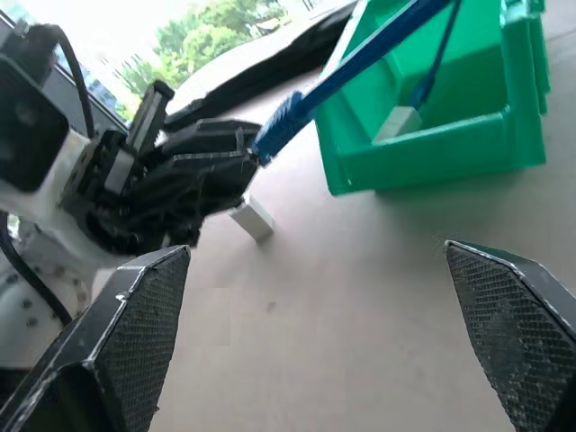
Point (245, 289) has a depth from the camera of 28.5 cm.
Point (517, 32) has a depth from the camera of 15.7 cm.
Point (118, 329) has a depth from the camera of 6.2 cm.
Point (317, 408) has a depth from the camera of 18.6 cm.
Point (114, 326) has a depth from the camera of 6.1 cm.
